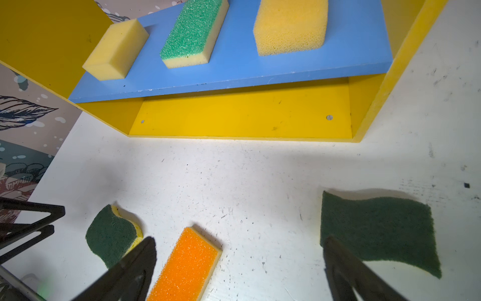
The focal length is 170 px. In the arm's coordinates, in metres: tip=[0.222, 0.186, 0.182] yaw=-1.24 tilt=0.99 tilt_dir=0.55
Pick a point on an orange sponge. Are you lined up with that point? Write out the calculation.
Orange sponge: pixel (187, 262)
Where the gripper would land if it went straight down: (276, 243)
Offset right in the image ~ -0.130 m
Offset up in the image ~ -0.023 m
Image right, in the arm's axes = (cos(yaw), sin(yaw)) = (cos(-1.24), sin(-1.24)) = (0.325, -0.946)
Image up, in the arm's axes = (-sin(yaw), cos(yaw)) = (0.946, 0.325)
Move = offset right * image right + offset up * image up = -0.130 * (0.325, -0.946) + (-0.023) * (0.946, 0.325) = (-0.064, 0.116) m
New position = tip + move = (0.222, 0.186) + (-0.064, 0.116) = (0.158, 0.302) m
Distance to move = sqrt((-0.064)**2 + 0.116**2) = 0.132 m
Lined up (within 0.02 m)? 0.132 >= 0.02, so no
